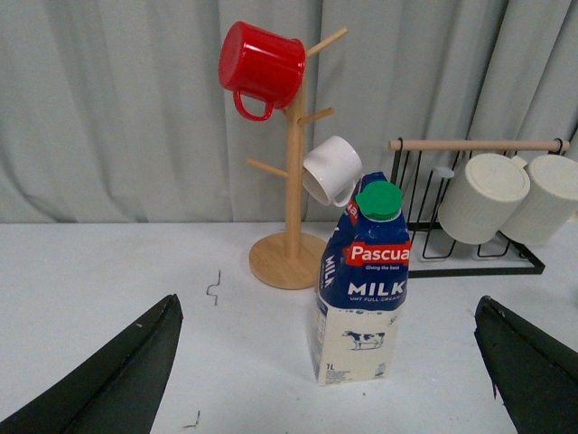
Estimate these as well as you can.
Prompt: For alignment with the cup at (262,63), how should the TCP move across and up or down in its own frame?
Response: 3.4 cm left, 2.9 cm up.

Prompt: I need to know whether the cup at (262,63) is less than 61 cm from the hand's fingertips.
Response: Yes.

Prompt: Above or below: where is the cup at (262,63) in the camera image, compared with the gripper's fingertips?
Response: Above.

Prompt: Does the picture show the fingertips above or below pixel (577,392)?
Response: Above.

